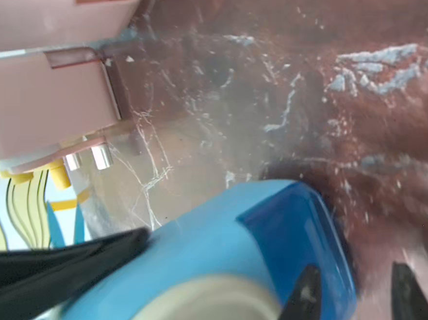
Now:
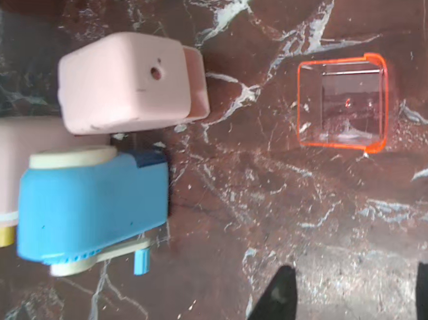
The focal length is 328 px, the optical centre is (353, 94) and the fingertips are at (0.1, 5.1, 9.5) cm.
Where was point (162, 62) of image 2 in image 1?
out of view
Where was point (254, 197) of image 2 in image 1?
[210, 99]
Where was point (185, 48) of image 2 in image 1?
out of view
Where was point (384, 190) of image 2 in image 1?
[359, 27]
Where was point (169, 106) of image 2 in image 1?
out of view
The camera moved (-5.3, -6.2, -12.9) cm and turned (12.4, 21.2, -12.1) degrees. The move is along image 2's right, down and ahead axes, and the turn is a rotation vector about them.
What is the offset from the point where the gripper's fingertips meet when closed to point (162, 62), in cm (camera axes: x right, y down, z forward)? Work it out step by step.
Same point in image 1: out of view, so can't triangulate
Estimated depth ≈ 22.1 cm
Right of the camera ≈ -12.9 cm
Down from the camera ≈ -2.0 cm
From the fingertips = (right, down, depth) − fingertips = (-12.9, -2.0, 22.1) − (0.1, 5.1, 9.5) = (-13.0, -7.1, 12.6) cm
Would closing now pinch that exact spot? no
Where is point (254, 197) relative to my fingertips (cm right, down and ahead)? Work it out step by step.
Same point in image 1: (210, 99)
Lens distortion: small
Corrected for the turn = (210, 99) rotated by (-12.4, -21.2, 12.1) degrees = (17, 128)
Shift in x = 17 − 254 = -237 px
Pixels from centre = 17 − 353 = -336 px
Depth = (focal length × move right − pixels from centre × move ahead) / shift = (328 × (-5.3) − (-336) × (-12.9)) / (-237) = (-1738.4 − 4334.4) / (-237) = -6072.8 / (-237) = 25.6 cm
Right of the camera ≈ -7.8 cm
Down from the camera ≈ 7.5 cm
From the fingertips = (right, down, depth) − fingertips = (-7.8, 7.5, 25.6) − (0.1, 5.1, 9.5) = (-7.9, 2.4, 16.1) cm
Would closing now pinch that exact spot? no
